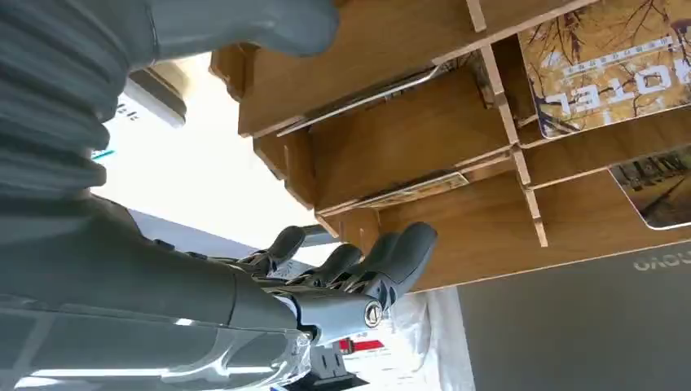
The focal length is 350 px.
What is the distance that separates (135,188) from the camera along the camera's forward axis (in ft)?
1.11

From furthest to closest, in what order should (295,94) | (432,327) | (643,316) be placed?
(432,327)
(643,316)
(295,94)

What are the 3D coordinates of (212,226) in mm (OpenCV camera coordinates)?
(-174, 36, 457)

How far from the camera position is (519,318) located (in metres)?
0.31

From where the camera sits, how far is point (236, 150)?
30.2cm

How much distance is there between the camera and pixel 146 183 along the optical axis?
0.33 metres

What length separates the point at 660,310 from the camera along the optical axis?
0.885 ft

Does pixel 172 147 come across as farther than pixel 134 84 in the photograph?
Yes

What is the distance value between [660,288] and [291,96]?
0.32m

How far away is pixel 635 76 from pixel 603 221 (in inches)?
3.76

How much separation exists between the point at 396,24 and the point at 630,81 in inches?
3.37

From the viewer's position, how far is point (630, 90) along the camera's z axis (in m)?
0.12

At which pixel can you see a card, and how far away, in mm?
(608, 69), 123 mm

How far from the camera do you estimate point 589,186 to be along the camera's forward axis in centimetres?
19.8

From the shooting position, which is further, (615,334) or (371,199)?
(615,334)

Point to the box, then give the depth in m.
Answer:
(390,48), 0.137 m

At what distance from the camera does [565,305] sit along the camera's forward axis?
0.30 metres

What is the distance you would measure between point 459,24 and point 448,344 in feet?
1.74

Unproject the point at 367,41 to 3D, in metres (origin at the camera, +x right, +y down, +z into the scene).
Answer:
(0.009, -0.064, 0.144)
